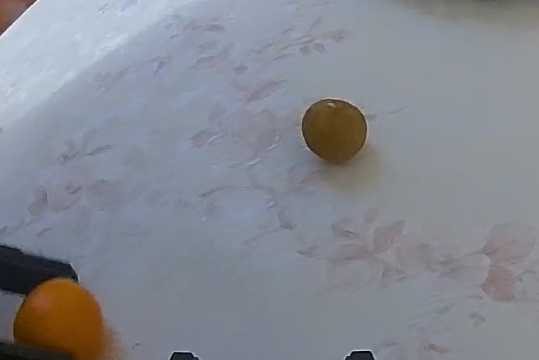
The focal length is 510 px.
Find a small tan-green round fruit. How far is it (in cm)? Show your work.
Location: (336, 130)
Edges: (302, 131), (367, 131)
Size in pixels = 367 - 302 = 65 px
Physical size ≈ 2.4 cm
Depth = focal length * physical size / size in pixels = 510 * 2.4 / 65 = 18.8 cm
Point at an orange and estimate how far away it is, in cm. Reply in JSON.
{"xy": [57, 316], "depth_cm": 16.1}
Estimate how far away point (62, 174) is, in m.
0.233
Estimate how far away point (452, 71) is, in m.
0.205
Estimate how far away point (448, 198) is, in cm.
17.7
